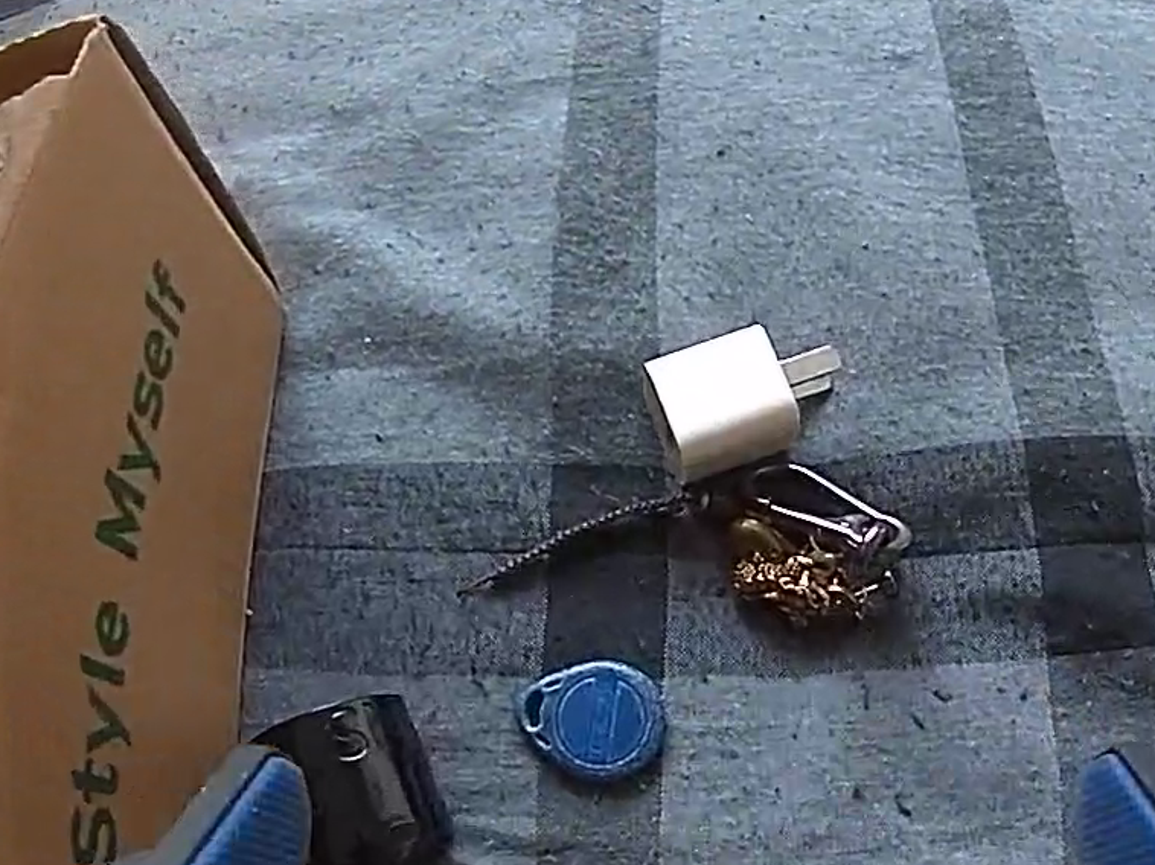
Prompt: Which has the larger depth value, the box or the blue key fob?
Response: blue key fob

Prompt: Measure the width of the white charger plug from the image. Report lengths in m. Digits only.
Response: 0.031

Prompt: What's the z-distance of the white charger plug from the camera? Report lengths in m. Digits only.
Response: 0.208

